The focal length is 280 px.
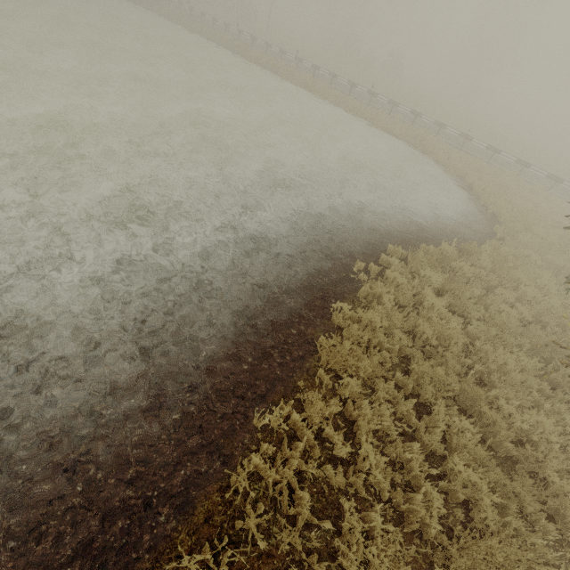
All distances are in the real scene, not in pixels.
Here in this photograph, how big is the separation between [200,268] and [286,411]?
141 inches

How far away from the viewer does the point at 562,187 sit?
1941 cm

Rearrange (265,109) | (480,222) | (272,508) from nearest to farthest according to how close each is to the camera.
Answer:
(272,508)
(480,222)
(265,109)

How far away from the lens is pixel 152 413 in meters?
4.02

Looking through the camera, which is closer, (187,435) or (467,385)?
(187,435)

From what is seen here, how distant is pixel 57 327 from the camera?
459 cm

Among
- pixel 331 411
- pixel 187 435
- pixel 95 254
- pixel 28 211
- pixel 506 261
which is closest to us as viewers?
pixel 187 435

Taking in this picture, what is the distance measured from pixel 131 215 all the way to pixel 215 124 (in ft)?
27.1

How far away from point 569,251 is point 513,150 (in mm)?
20363

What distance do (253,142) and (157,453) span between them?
12.2 meters

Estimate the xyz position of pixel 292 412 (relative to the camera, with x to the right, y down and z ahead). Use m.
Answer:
(0.12, 1.94, 4.34)

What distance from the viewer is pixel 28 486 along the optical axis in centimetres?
321

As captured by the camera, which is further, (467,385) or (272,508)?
(467,385)

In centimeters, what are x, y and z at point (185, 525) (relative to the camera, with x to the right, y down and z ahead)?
(-115, 277, 329)

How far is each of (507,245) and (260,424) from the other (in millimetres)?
11377

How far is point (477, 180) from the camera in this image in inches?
634

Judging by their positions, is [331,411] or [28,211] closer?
[331,411]

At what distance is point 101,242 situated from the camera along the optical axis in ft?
20.2

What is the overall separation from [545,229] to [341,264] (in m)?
11.1

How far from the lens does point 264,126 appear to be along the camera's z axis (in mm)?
14508

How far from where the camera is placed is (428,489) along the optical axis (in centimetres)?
396
